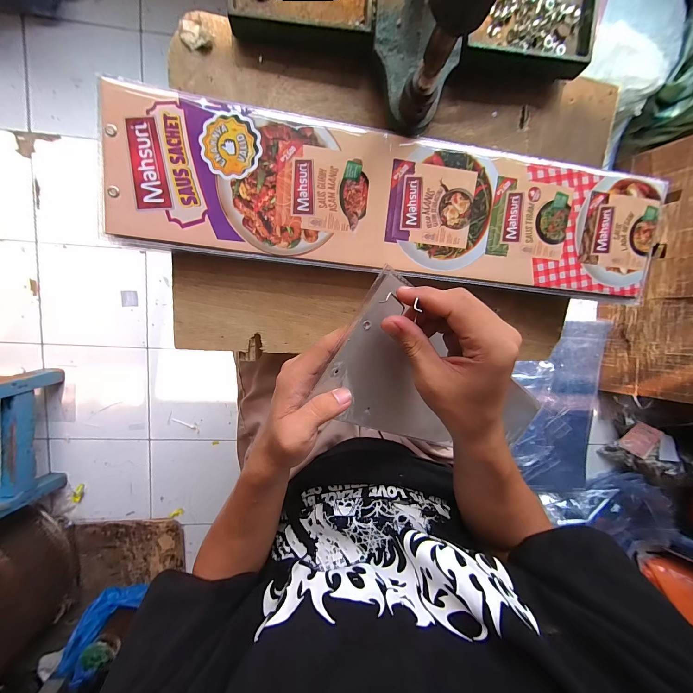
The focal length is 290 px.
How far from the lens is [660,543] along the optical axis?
4.136 feet

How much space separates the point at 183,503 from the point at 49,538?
0.43 m

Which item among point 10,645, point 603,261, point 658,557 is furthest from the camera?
point 658,557

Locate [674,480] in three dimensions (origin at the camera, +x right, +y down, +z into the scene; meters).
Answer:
(1.263, 0.514, 1.131)

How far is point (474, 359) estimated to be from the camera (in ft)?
0.65

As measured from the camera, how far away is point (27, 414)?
0.89 m

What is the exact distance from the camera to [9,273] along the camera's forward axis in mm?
966

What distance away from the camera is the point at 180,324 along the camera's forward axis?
0.32 m

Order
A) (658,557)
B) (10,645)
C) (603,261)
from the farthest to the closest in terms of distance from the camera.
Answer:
(658,557), (10,645), (603,261)

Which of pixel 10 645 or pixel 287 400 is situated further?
pixel 10 645

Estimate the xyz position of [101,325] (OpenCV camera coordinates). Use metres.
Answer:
(-0.834, -0.070, 1.001)

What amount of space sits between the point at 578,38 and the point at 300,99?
29.3 cm

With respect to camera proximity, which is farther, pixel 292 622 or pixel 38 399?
pixel 38 399

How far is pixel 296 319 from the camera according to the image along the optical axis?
0.33m

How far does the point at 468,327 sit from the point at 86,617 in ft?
5.22

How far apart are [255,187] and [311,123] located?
0.266 ft

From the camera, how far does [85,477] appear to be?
3.479ft

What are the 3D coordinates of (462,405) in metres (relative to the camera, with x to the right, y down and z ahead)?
(0.084, 0.042, 0.213)

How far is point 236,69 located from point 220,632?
51.2 centimetres

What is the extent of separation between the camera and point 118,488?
3.528 feet

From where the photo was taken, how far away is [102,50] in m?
0.98

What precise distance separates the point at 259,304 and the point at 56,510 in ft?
4.40

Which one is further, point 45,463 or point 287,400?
point 45,463
